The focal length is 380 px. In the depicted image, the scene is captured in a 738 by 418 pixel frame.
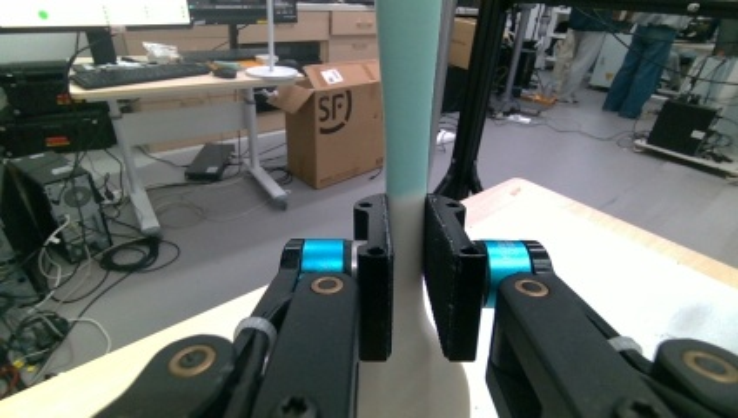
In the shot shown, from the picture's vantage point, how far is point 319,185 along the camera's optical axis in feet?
6.884

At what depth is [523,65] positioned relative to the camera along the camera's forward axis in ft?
13.226

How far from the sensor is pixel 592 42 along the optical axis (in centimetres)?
402.7

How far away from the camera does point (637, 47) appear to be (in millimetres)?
3665

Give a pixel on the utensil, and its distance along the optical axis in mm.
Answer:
(409, 105), 87 mm

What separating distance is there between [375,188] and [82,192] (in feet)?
4.444

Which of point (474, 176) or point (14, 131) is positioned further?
point (14, 131)

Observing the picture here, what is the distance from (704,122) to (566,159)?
0.957m

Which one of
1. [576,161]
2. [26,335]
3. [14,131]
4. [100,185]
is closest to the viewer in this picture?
[26,335]

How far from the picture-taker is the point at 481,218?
0.681 metres

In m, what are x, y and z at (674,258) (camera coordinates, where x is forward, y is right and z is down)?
(0.610, 0.497, 0.080)

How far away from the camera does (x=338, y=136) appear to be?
204.2 centimetres

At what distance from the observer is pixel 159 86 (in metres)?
1.315

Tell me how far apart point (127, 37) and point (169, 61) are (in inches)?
14.11

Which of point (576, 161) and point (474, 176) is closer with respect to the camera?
point (474, 176)

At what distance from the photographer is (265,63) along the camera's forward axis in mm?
1686

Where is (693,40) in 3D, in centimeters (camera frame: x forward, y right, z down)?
(351.5, 303.6, -157.5)

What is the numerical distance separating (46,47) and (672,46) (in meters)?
4.972
